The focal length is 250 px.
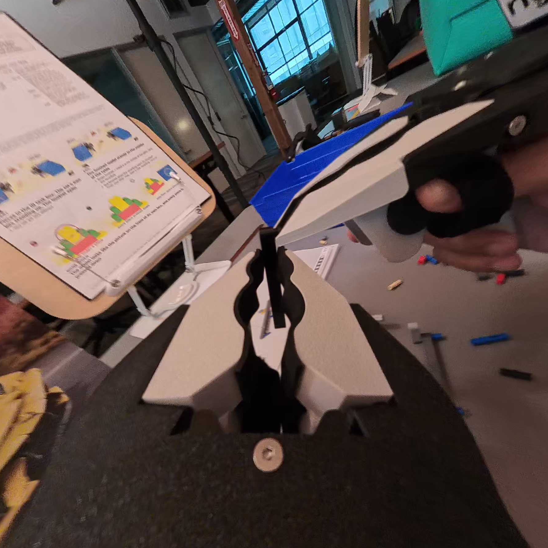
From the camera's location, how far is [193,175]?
499 mm

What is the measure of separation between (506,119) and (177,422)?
141mm

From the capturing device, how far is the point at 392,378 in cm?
6.8

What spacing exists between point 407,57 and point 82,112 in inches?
100.57

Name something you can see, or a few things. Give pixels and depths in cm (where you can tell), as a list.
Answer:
- blue bin (313,169)
- white stand (189,253): 53.3 cm
- long thin black bar (274,290): 14.7 cm

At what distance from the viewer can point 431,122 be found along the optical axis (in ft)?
0.375

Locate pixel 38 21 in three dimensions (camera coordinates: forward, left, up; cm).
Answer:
(290.7, 266.9, 285.4)

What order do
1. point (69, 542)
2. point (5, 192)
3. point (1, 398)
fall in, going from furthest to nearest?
point (5, 192) > point (1, 398) > point (69, 542)

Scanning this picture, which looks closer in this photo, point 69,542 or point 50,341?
point 69,542

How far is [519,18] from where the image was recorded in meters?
0.127

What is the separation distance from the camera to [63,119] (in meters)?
0.406

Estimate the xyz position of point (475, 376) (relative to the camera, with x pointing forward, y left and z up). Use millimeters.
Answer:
(188, -154, -79)

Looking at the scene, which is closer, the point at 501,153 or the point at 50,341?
the point at 501,153

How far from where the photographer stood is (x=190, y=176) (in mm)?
494

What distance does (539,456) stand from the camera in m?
0.143

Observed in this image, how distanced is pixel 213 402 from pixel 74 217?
1.409 feet

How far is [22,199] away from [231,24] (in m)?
4.619

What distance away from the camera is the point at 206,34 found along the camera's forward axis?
15.578 feet
